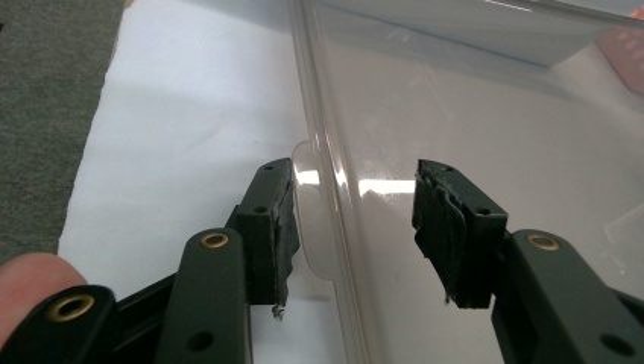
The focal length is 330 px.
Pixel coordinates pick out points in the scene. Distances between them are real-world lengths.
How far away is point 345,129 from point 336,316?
80 mm

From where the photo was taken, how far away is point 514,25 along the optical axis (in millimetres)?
223

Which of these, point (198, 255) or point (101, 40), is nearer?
point (198, 255)

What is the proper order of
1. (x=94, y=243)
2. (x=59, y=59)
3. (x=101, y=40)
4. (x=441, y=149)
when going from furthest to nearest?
(x=101, y=40), (x=59, y=59), (x=441, y=149), (x=94, y=243)

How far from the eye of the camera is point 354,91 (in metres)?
0.16

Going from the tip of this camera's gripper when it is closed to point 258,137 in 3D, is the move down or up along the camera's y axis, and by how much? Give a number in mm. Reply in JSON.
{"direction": "up", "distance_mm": 20}

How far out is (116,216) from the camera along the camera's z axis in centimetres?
9.5

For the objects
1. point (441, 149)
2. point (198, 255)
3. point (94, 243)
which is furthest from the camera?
point (441, 149)

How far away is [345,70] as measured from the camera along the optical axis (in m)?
0.17

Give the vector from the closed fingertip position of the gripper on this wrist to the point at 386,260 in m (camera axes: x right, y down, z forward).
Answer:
(0.012, 0.025, 0.000)

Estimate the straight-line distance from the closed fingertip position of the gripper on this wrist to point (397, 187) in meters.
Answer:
0.03

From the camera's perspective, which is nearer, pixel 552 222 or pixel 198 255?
pixel 198 255

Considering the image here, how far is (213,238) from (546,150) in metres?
0.22

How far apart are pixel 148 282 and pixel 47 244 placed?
2.464 ft

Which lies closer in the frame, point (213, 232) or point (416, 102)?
point (213, 232)

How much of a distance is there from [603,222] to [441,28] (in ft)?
0.51

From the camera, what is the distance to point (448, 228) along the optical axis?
0.08 m

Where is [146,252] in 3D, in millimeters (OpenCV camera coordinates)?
(-51, 20, 95)

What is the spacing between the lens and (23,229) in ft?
2.11

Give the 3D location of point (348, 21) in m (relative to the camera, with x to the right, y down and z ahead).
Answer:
(0.015, -0.091, 0.187)

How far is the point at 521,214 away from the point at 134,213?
0.18 meters

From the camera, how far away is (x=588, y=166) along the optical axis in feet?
0.73

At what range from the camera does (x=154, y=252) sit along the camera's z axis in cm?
9.6

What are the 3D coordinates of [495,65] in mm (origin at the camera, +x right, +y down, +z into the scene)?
(125, -84, 236)

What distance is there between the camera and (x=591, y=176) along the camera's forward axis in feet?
0.71

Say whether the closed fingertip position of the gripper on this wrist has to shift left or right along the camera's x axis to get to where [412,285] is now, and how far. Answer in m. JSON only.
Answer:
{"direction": "right", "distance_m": 0.021}

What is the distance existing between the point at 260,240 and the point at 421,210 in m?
0.05
